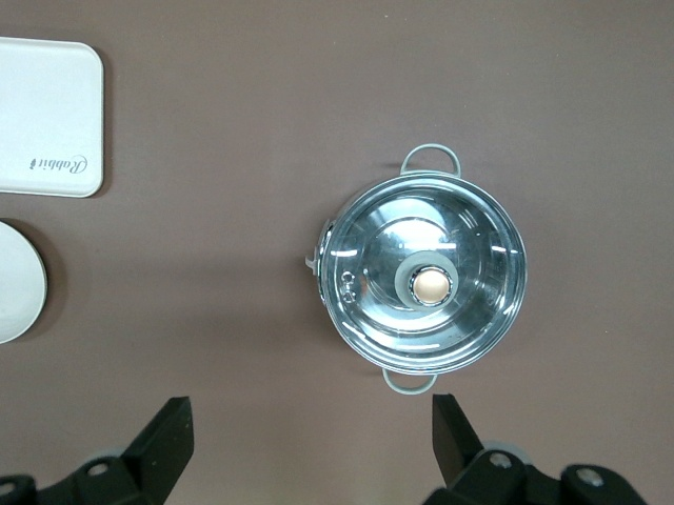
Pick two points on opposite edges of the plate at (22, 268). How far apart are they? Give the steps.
Physical size ≈ 15.0 cm
Edges: (23, 236), (23, 334)
Size in the image = 334 − 236 = 98 px
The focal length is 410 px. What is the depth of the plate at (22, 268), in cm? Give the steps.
Distance = focal length × physical size ÷ size in the image = 410 × 15.0 ÷ 98 = 62.8 cm
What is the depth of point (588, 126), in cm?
57.5
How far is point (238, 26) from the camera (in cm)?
57.6
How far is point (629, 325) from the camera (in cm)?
60.7
